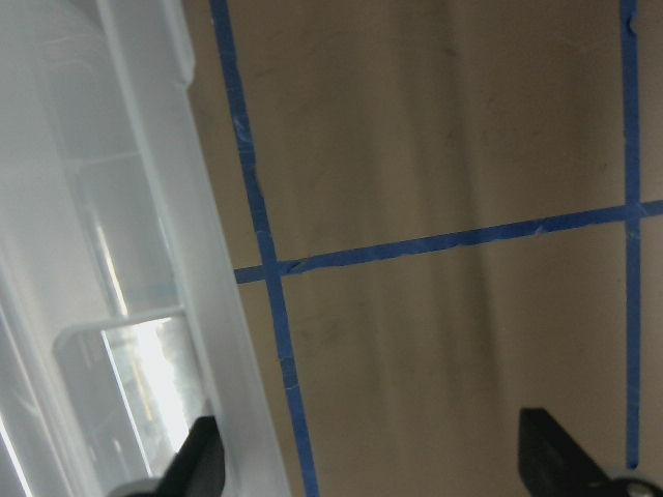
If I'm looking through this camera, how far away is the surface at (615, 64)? Maybe 29.0 centimetres.
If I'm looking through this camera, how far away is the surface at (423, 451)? Maybe 34.9 centimetres.
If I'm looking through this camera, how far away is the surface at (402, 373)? Maybe 33.3 centimetres.
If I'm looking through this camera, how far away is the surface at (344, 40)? Maybe 28.2 centimetres.
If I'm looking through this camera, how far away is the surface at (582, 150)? Maybe 30.2 centimetres.
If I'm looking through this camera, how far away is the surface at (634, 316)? Maybe 32.9 centimetres.
